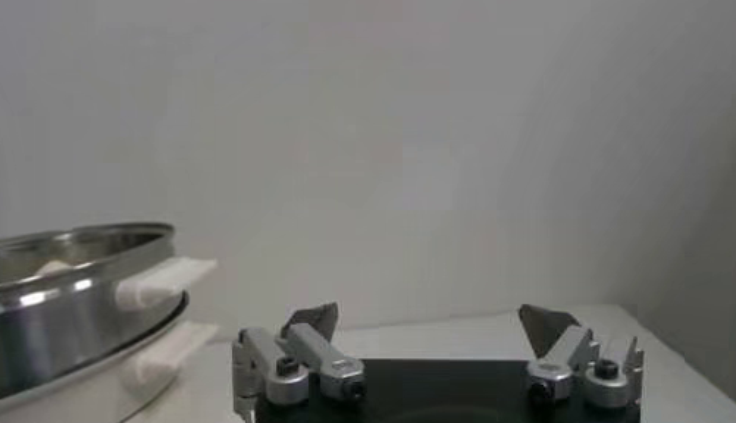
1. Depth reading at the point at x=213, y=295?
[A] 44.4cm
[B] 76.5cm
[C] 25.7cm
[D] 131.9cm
[B] 76.5cm
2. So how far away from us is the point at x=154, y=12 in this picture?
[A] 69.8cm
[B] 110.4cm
[A] 69.8cm
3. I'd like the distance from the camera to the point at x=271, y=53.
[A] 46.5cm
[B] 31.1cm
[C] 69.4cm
[C] 69.4cm
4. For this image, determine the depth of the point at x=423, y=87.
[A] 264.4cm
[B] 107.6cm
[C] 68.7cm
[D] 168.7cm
[C] 68.7cm
